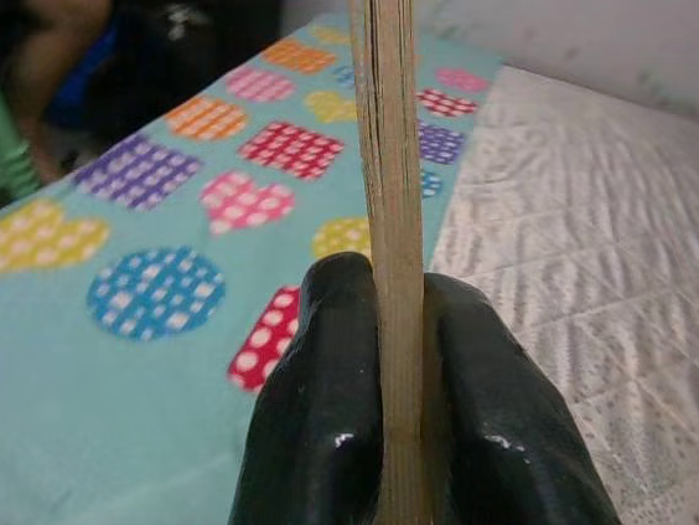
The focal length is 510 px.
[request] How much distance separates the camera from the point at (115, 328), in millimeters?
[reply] About 487 mm from the camera.
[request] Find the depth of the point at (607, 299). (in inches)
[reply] 25.2 in from the camera.
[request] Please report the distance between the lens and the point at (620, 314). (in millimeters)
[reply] Its depth is about 622 mm.
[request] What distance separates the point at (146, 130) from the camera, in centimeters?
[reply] The point at (146, 130) sits about 76.6 cm away.
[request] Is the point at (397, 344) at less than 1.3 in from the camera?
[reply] no
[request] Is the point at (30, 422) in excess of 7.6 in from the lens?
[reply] yes
